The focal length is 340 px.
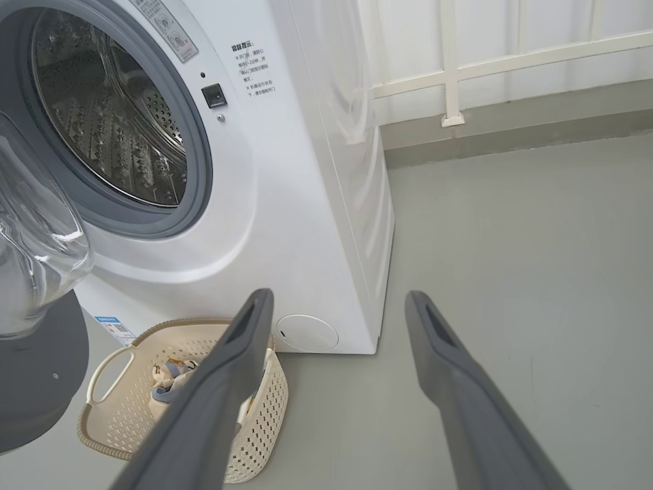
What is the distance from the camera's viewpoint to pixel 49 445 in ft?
2.03

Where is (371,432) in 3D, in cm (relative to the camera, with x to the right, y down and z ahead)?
(6.5, 27.0, 48.2)

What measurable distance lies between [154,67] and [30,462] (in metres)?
0.74

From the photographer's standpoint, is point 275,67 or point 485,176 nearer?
point 275,67

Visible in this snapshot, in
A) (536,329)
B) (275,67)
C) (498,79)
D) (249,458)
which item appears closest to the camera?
(275,67)

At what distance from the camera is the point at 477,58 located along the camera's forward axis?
990mm

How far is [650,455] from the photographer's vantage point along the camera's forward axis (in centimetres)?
36.5

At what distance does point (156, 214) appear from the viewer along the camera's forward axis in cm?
51.8

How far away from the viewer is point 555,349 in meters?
0.50

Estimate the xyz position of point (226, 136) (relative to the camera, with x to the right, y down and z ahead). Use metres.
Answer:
(-0.111, -0.121, 0.378)

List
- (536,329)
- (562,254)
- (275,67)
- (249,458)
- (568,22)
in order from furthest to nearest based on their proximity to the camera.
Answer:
(568,22) → (562,254) → (536,329) → (249,458) → (275,67)

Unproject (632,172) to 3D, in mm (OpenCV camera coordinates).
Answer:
(728, -172, 772)

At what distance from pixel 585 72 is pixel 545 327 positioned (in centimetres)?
93.2

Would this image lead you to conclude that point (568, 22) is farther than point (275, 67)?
Yes

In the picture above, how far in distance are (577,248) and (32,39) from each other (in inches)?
37.00

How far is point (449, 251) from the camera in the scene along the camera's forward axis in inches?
28.95

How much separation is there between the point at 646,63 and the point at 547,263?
0.84 meters

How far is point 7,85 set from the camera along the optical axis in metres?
0.42

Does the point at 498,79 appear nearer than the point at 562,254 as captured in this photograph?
No

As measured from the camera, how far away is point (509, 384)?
1.569ft

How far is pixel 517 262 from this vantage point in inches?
25.92

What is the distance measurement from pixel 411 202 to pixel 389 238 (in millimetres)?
231

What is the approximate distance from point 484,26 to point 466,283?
77.2cm
